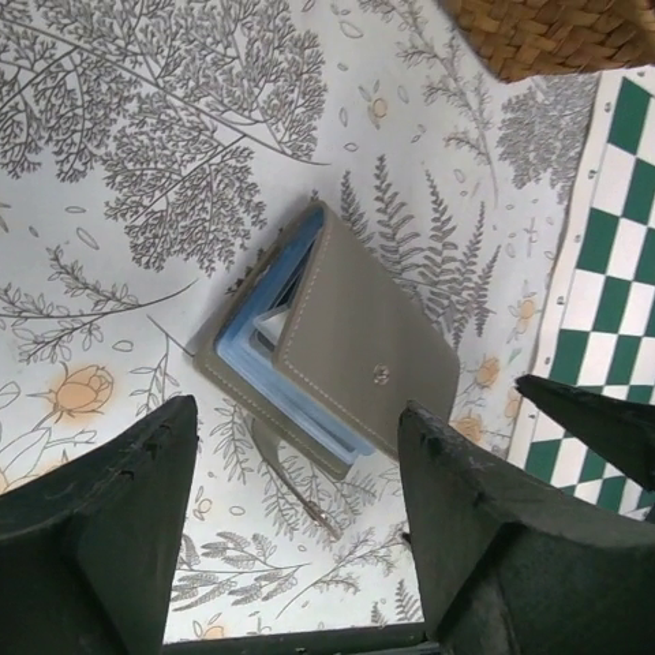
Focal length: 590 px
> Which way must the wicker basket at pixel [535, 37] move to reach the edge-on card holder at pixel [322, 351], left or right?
left
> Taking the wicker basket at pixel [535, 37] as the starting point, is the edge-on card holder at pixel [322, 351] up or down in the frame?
down
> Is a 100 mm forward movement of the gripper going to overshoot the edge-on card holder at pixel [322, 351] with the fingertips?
Yes
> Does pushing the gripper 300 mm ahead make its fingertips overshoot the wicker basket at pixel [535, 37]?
Yes
